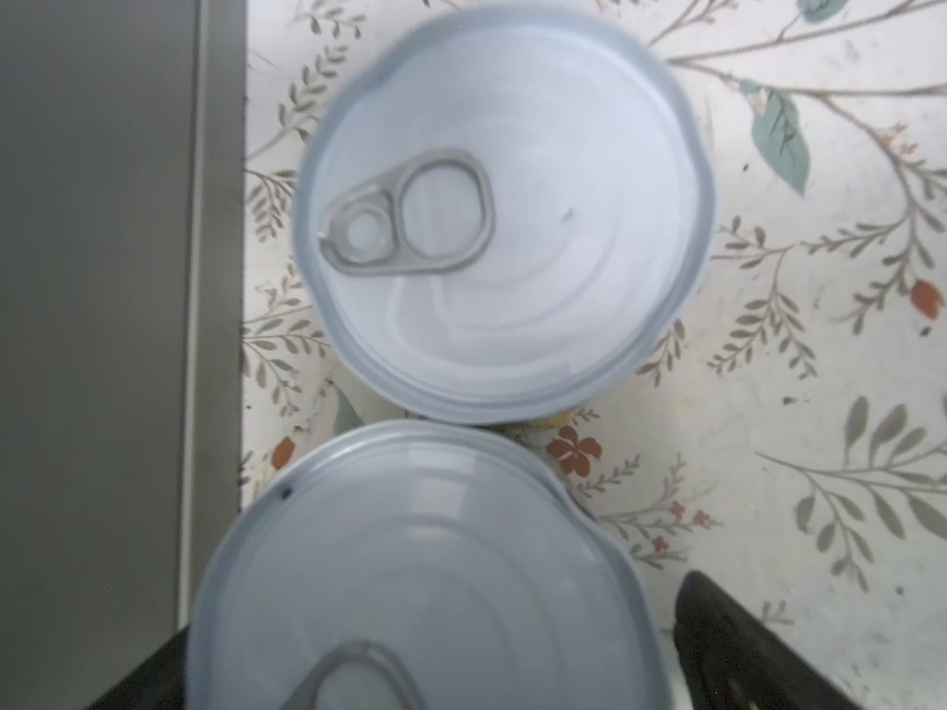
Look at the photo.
Measured from the fingertips, the flower-printed floor sheet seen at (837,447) is 10.7cm away.
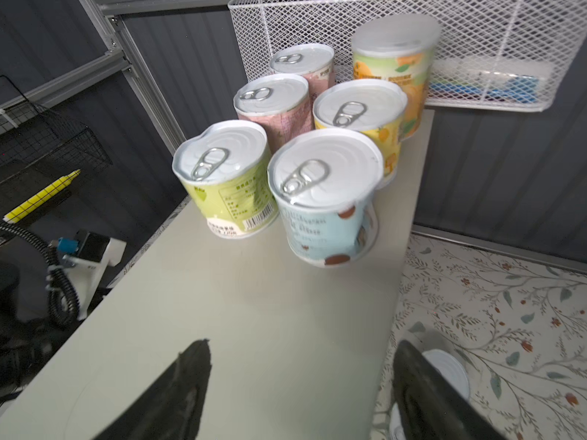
Measured from the fingertips, the yellow-sided can seen at (363,105) is 17.5cm away.
